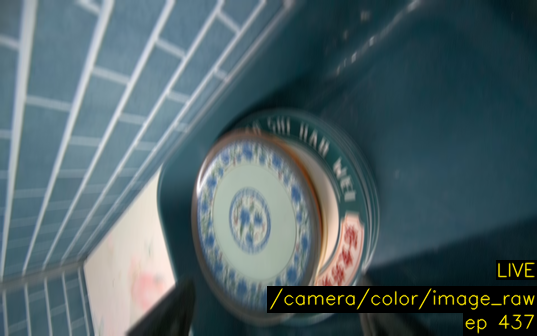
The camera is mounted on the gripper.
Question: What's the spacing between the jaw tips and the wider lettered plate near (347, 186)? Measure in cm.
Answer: 8.5 centimetres

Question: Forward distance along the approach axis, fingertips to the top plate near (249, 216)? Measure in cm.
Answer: 8.4 centimetres

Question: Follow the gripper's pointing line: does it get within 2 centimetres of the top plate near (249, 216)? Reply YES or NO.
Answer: NO

